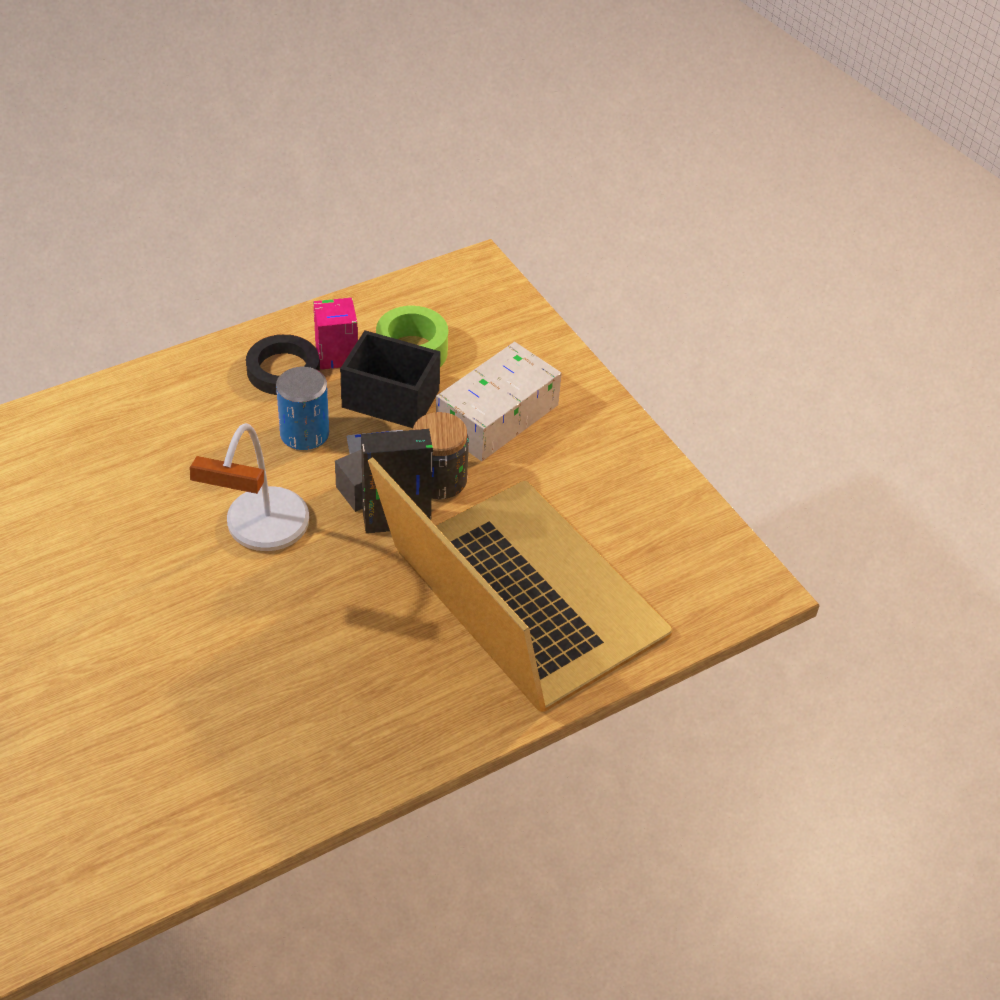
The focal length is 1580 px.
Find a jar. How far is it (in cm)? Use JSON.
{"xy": [447, 453], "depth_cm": 225.0}
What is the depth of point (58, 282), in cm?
397.4
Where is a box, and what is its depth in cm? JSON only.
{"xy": [402, 466], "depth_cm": 217.9}
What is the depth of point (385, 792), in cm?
198.9
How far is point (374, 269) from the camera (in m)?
4.07
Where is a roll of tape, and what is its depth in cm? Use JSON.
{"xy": [275, 348], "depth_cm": 250.3}
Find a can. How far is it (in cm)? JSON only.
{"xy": [303, 408], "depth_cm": 230.5}
